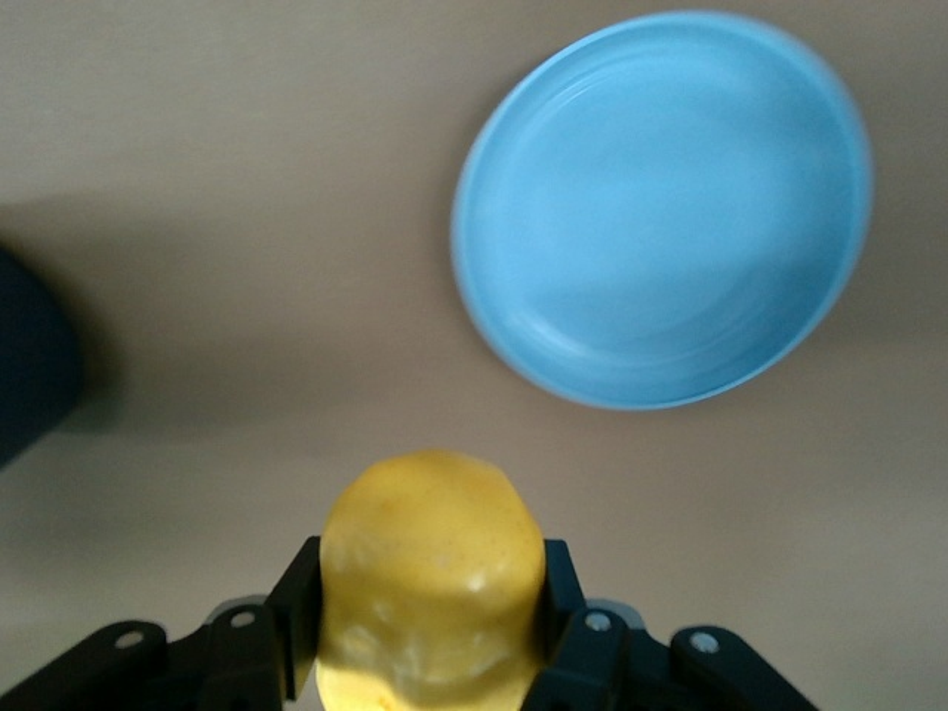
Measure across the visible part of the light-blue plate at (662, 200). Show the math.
Physical span ≈ 19.8 cm
Edge pixels: (578, 41), (747, 379)
Apparent span = √((747 - 578)² + (379 - 41)²) = 378 px
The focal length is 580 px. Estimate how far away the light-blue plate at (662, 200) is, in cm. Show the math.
Distance = focal length · physical span / apparent span = 580 · 19.8 / 378 = 30.4 cm
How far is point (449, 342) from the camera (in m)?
0.352
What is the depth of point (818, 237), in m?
0.288
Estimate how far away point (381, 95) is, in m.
0.291
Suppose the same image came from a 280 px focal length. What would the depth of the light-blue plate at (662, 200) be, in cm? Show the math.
Distance = focal length · physical span / apparent span = 280 · 19.8 / 378 = 14.7 cm
